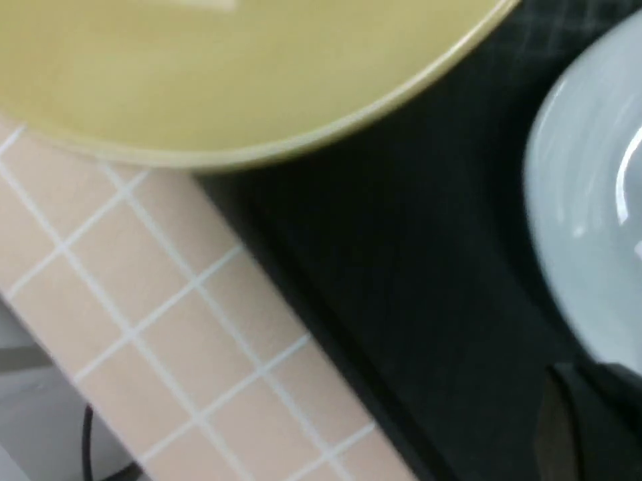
Point column 410, row 280 and point column 128, row 403: which one is nearer to the camera?
A: point column 410, row 280
B: point column 128, row 403
=> A
camera to point column 285, row 258 distance pls
A: 0.124 meters
B: 0.250 meters
C: 0.505 meters
D: 1.019 meters
=> B
Need depth of point column 507, row 383 from the camera.
A: 0.140 meters
B: 0.239 meters
C: 0.409 meters
D: 0.699 meters
=> B
